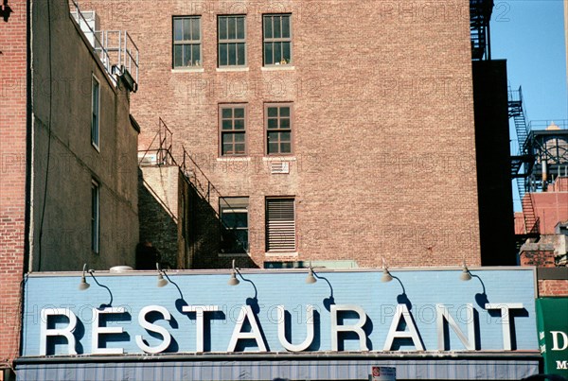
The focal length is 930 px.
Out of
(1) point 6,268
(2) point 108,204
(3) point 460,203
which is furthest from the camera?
(3) point 460,203

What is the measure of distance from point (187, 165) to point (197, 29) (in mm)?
5307

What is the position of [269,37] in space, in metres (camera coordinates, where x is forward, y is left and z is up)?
(35.44, 0.56, 5.81)

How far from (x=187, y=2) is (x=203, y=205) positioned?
7.87 meters

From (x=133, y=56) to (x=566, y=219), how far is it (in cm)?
4298

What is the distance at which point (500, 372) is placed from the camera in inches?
753

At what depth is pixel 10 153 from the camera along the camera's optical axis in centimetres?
1920

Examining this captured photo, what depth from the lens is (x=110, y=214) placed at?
26.1 m

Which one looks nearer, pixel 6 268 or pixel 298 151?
pixel 6 268

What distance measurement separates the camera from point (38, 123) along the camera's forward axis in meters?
19.8

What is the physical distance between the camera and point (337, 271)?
19797mm

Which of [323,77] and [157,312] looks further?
[323,77]

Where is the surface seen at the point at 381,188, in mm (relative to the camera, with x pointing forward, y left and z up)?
(34094, -3538, 69)

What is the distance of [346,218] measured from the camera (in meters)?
33.9

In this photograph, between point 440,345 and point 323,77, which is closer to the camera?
point 440,345

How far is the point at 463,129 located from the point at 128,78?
12.8 meters

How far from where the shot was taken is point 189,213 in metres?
33.8

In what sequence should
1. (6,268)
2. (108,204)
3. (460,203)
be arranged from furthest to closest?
(460,203)
(108,204)
(6,268)

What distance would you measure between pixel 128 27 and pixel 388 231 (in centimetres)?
1253

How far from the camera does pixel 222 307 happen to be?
19.6 m

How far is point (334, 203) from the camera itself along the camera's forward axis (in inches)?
1342

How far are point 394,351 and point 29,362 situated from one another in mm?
7436

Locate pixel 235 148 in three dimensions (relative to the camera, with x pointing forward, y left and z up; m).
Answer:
(34.91, 1.82, 1.56)
